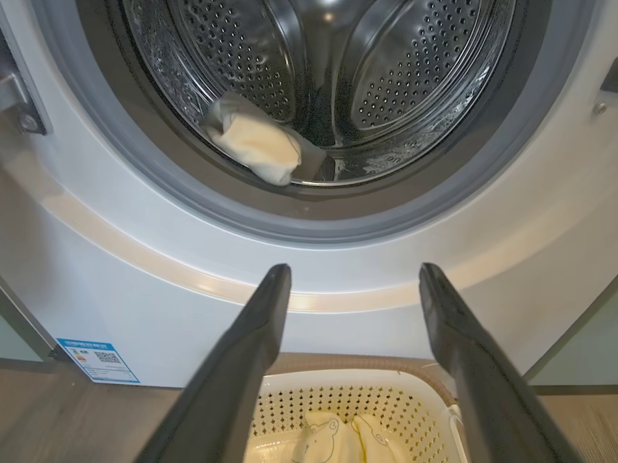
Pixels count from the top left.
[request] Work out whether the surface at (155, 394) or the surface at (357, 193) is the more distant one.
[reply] surface at (155, 394)
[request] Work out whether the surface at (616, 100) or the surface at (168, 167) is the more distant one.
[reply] surface at (168, 167)
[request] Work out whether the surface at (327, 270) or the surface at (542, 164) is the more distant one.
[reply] surface at (327, 270)
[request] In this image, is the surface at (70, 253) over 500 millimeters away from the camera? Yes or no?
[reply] No
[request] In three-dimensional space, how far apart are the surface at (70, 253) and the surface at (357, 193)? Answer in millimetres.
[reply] 271
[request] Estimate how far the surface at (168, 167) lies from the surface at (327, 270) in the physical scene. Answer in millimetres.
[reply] 167
